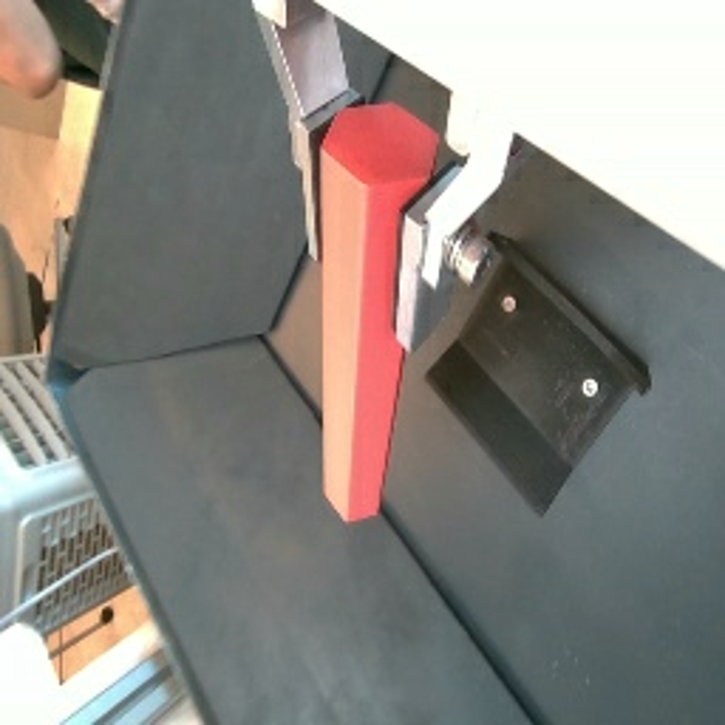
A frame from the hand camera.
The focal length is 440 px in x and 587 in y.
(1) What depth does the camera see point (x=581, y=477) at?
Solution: The depth is 343 millimeters.
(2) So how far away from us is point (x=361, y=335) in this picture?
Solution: Looks like 153 millimeters.
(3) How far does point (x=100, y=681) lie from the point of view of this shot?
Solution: Roughly 409 millimeters from the viewpoint.
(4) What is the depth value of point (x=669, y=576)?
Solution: 317 millimeters.
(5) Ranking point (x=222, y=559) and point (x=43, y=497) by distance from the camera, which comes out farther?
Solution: Point (x=43, y=497) sits farther back.
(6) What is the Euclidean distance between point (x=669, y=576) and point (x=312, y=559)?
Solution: About 287 millimeters, straight-line.
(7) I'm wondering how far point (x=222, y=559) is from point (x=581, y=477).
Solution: About 322 millimeters.
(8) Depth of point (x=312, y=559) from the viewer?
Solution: It's 419 millimeters away.
